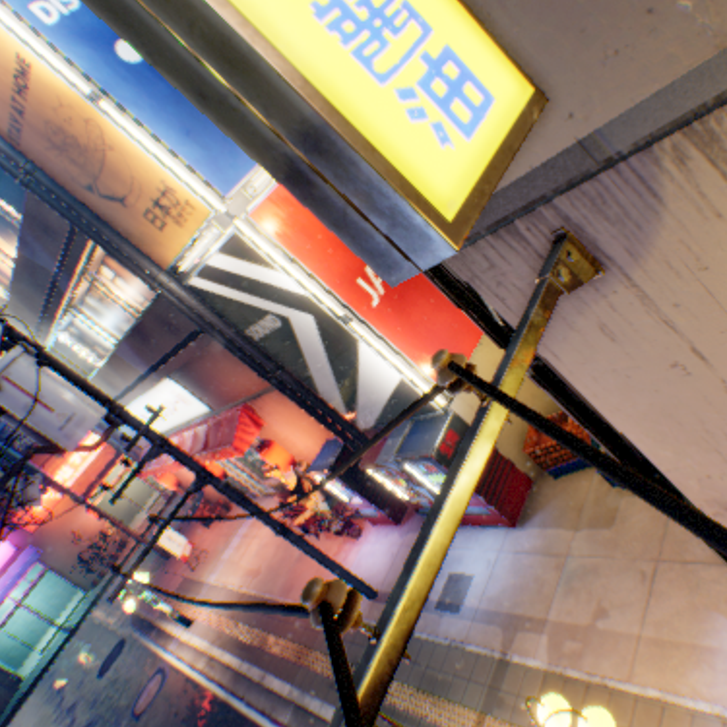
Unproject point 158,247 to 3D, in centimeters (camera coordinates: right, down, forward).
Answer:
(-338, -198, 1050)

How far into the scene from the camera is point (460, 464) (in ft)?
7.14

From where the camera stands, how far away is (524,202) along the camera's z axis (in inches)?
107

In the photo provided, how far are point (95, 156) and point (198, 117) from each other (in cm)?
163

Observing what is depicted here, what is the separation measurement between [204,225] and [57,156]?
2726 millimetres

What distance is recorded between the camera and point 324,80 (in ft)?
5.72

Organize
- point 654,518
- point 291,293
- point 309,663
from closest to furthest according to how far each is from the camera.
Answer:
point 654,518 → point 291,293 → point 309,663

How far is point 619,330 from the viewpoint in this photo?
10.0 feet

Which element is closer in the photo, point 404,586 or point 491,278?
point 404,586

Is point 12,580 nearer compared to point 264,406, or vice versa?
point 264,406

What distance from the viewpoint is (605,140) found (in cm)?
228

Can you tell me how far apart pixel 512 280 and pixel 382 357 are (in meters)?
6.62

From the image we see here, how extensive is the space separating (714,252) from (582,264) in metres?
0.54

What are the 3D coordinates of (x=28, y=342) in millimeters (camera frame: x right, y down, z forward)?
(-5311, -395, 10364)

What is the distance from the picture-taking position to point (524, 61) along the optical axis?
2.19 meters

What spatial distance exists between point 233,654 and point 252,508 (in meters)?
6.08

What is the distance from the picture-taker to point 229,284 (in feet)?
33.7

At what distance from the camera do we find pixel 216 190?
8.88 meters

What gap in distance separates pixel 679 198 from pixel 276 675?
536 inches

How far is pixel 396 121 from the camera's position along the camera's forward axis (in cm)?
185

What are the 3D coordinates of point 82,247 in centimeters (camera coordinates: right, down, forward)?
(-549, -235, 1254)

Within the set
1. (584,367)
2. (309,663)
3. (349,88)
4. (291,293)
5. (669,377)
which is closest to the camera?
(349,88)

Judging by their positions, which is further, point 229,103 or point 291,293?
point 291,293
